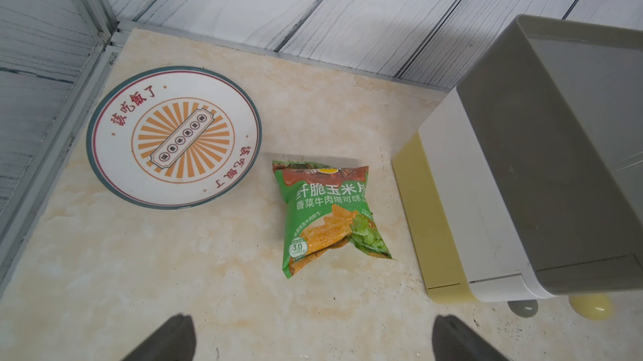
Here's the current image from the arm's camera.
Prompt: Would you need to slide right to line up with the drawer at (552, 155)? Reply YES or NO.
Response: YES

Prompt: How much more must the gripper move forward for its fingers to be level with the drawer (meters)?
Response: 0.109

Prompt: In the gripper's own coordinates, how far up or down is the drawer from its approach axis (meters)? Count up as positive.
Response: +0.018

